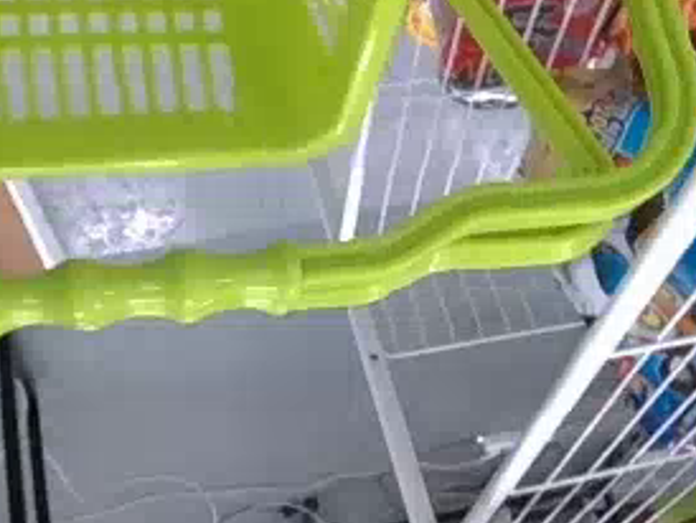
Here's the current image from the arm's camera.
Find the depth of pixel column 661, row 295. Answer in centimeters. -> 64.7 cm
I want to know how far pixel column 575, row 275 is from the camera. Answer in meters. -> 0.727 m
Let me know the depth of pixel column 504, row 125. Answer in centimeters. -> 89.1 cm
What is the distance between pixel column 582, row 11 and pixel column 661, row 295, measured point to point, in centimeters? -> 20.7 cm
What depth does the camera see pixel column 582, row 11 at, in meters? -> 0.711 m
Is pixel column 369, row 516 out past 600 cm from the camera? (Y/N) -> N
